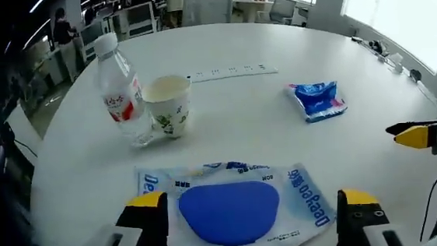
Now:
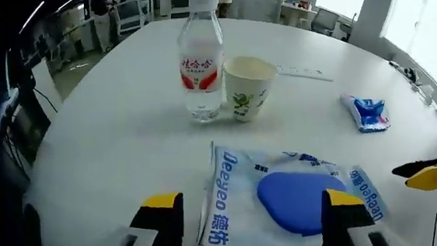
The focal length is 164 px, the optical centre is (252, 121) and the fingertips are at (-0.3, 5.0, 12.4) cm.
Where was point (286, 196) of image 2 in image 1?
[205, 209]
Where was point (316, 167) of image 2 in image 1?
[245, 174]
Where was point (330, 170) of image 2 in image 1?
[262, 175]
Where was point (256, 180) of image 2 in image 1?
[176, 197]
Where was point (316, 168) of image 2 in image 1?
[244, 175]
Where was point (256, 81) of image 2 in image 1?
[169, 101]
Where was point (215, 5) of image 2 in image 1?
[114, 43]
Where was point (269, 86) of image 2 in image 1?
[186, 101]
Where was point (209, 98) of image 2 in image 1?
[139, 124]
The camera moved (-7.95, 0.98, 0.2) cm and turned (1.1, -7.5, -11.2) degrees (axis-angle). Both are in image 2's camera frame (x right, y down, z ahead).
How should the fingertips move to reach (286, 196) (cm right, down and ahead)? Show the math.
Match in image 1: (205, 209)
Lens distortion: too large to triangulate
Depth by eye ≈ 14.6 cm
Right of the camera ≈ 3.3 cm
Down from the camera ≈ 7.3 cm
Offset = (right, down, depth) − fingertips = (3.3, 7.3, 14.6) − (-0.3, 5.0, 12.4) = (3.6, 2.3, 2.2) cm
If I closed now, would that point be between the fingertips? no
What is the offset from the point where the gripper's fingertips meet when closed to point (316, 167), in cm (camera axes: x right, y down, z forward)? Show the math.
Match in image 1: (245, 174)
Lens distortion: too large to triangulate
Depth by eye ≈ 19.3 cm
Right of the camera ≈ 8.2 cm
Down from the camera ≈ 5.9 cm
Offset = (right, down, depth) − fingertips = (8.2, 5.9, 19.3) − (-0.3, 5.0, 12.4) = (8.5, 0.9, 6.9) cm
If I closed now, would that point be between the fingertips? no
